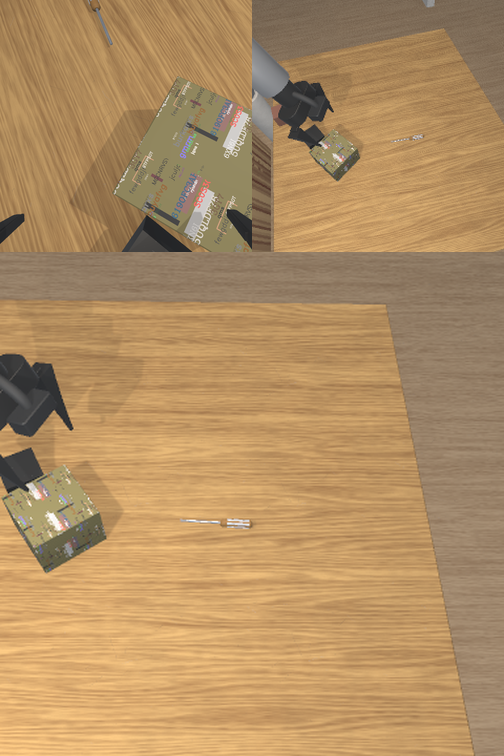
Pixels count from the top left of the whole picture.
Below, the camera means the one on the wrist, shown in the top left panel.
Relative to where the gripper currently aims, the box at [208, 167] lies 5 cm to the right and 2 cm up.
My fingers reach the screwdriver at [96, 8] once I move 5 cm to the left, 18 cm up and 16 cm forward.
Ignoring sideways offset, the box at [208, 167] is ahead of the fingertips along the tool axis by 3 cm.
